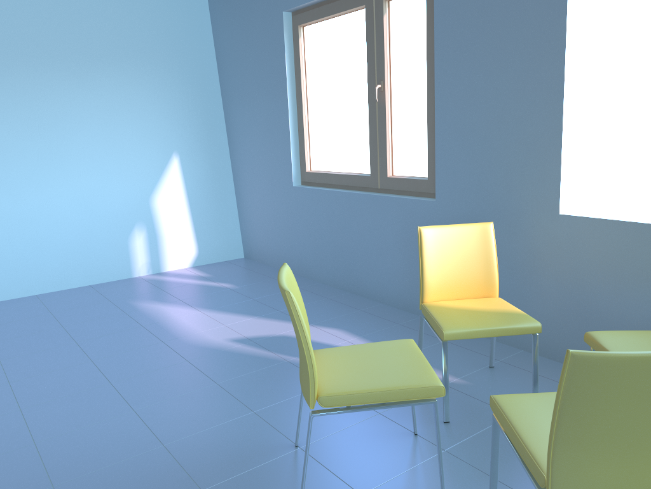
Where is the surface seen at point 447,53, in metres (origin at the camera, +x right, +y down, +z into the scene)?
(0.64, -0.99, 2.94)

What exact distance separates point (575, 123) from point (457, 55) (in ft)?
2.33

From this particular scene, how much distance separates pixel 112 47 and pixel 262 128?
1363 millimetres

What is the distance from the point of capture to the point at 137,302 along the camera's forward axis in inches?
157

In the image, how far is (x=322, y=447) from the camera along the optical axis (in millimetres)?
2074

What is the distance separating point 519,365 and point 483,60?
1485mm

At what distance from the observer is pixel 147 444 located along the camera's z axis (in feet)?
7.08

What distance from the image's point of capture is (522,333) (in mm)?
2153

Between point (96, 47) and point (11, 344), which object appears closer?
point (11, 344)

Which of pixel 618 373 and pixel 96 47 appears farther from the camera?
pixel 96 47

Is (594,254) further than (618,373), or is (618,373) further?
(594,254)

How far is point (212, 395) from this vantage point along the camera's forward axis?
2.53m

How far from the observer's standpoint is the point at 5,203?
4105 millimetres

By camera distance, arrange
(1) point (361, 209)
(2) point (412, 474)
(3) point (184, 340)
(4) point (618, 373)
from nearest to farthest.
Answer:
(4) point (618, 373) → (2) point (412, 474) → (3) point (184, 340) → (1) point (361, 209)

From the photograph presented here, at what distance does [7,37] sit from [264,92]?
6.20 feet

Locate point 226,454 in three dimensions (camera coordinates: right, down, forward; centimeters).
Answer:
(-36, 77, 206)

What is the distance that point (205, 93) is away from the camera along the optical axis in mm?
4988

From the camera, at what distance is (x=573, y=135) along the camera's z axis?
2544mm

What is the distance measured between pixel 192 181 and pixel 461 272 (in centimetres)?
307

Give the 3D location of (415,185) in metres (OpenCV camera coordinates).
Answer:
(0.54, -0.35, 3.35)

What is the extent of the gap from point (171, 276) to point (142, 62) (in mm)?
1784

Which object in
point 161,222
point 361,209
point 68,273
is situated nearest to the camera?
point 361,209

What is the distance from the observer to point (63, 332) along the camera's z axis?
344 centimetres
